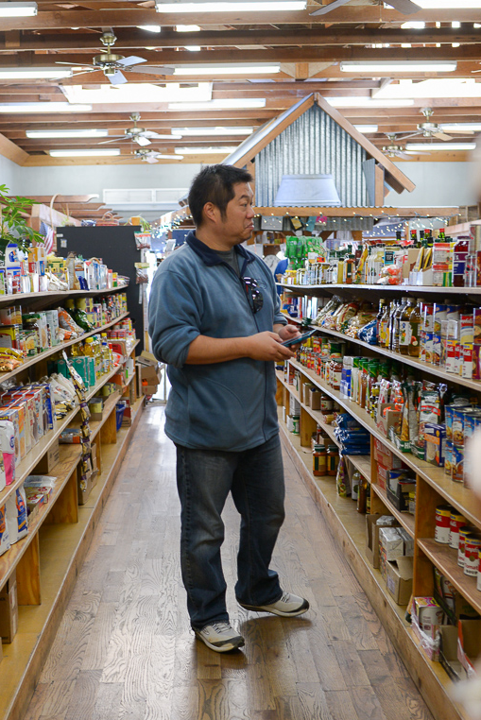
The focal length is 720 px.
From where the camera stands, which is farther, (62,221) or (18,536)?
(62,221)

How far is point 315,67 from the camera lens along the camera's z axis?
31.2ft

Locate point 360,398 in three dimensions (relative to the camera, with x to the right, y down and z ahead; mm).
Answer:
(771, 246, 4607)

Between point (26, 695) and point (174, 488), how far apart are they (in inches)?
127

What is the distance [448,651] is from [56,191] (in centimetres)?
1501

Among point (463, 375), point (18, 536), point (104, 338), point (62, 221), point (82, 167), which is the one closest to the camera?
point (463, 375)

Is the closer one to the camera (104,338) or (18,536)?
(18,536)

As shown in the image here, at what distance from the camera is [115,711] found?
9.15 feet

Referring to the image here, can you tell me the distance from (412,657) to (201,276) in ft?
6.05

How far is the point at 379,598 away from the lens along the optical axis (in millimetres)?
3581

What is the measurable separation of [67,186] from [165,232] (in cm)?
349

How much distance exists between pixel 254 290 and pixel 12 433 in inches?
48.3

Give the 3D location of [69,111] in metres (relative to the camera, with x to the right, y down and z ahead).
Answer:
(-2.64, -3.82, 11.04)

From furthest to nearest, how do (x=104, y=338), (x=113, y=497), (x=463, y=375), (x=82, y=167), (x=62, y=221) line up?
(x=82, y=167)
(x=62, y=221)
(x=104, y=338)
(x=113, y=497)
(x=463, y=375)

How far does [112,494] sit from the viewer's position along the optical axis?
5.78m

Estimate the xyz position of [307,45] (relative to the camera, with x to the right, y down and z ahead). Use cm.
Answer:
(78, -368, 841)

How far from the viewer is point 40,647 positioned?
3033 millimetres

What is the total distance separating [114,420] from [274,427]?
14.1ft

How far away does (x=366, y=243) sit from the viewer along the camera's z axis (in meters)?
5.02

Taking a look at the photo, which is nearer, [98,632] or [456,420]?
[456,420]

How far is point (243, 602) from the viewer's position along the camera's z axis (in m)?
3.59

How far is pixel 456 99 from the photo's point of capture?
37.3 ft

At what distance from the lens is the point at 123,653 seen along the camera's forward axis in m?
3.25
